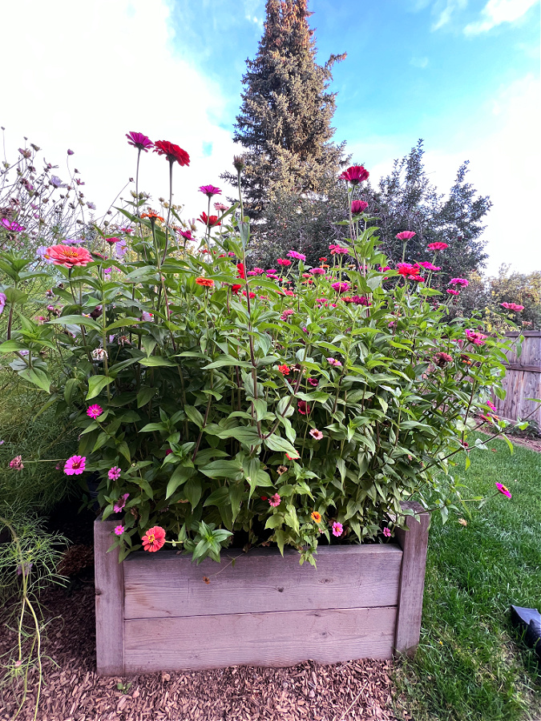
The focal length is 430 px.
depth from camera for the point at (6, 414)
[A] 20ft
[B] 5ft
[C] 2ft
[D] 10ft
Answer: [B]
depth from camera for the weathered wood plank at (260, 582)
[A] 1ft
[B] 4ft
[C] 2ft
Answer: [B]
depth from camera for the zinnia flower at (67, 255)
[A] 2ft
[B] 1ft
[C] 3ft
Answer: [C]
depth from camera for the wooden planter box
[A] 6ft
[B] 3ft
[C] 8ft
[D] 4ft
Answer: [D]
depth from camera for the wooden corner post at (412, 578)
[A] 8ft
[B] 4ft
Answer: [B]
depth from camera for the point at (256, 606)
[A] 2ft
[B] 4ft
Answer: [B]
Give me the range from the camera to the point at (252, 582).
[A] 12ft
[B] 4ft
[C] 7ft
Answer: [B]
